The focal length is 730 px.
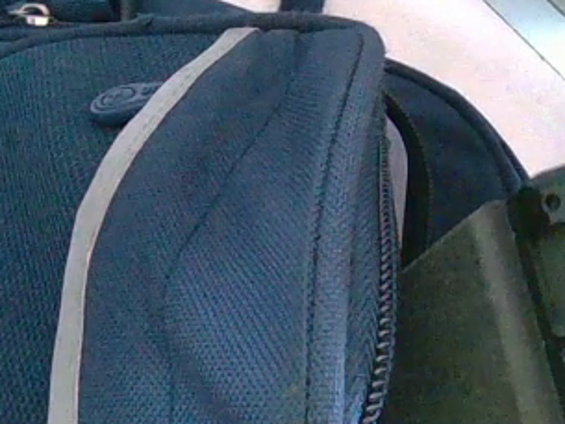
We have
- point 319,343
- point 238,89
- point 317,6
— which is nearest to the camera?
point 319,343

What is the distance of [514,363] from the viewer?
4.82 inches

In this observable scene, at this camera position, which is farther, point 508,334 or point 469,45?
point 469,45

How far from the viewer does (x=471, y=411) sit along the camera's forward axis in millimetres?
127

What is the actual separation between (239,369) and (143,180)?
0.049 m

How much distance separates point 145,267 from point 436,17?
1.057 feet

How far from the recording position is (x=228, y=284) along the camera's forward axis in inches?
4.76

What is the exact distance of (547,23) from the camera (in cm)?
14.9

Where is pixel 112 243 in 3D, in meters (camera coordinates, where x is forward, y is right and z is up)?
(0.142, -0.033, -0.006)

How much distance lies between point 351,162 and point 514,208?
0.111 ft

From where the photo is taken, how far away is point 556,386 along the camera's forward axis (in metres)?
0.124

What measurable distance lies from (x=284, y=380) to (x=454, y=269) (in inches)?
1.63

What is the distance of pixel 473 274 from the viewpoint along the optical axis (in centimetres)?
12.7

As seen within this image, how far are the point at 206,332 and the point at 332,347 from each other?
1.12 inches

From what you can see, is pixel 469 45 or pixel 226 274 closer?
pixel 226 274

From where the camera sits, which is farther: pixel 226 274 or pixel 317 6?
pixel 317 6

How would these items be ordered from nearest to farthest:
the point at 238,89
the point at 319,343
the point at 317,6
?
the point at 319,343, the point at 238,89, the point at 317,6

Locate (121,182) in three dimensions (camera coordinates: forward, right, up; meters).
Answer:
(0.148, -0.032, 0.006)

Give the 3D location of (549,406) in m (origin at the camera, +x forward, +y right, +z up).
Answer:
(0.122, 0.046, -0.034)

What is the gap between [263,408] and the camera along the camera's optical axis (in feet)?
0.351

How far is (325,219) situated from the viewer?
4.39 inches

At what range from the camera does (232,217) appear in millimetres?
128
